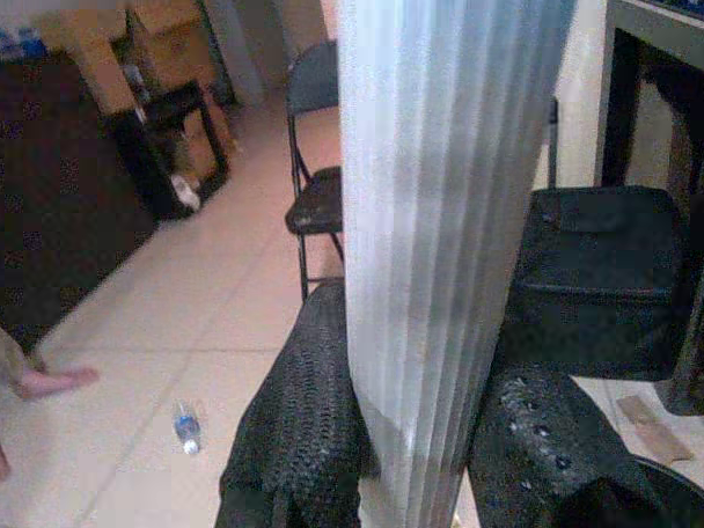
Is the spot at pixel (607, 55) in excess of 56 cm from the lens? Yes or no?
Yes
Where along the depth axis is the spot at pixel (609, 53), counting from the camera? Answer in a sentence.
The photo places the spot at pixel (609, 53) at a depth of 112.0 cm.
What depth would a depth sensor at the camera report for the spot at pixel (196, 456)? Answer in a sentence.
From the viewpoint of this photo, the spot at pixel (196, 456) is 104.4 cm away.
How far is the spot at pixel (126, 469) from me, looking through this camera? Answer in a sentence.
The photo places the spot at pixel (126, 469) at a depth of 105.5 cm.
The spot at pixel (415, 335) and the spot at pixel (16, 469): which one is nearer to the camera? Answer in a sentence.
Weighing the spot at pixel (415, 335) against the spot at pixel (16, 469) for camera distance, the nearer is the spot at pixel (415, 335).
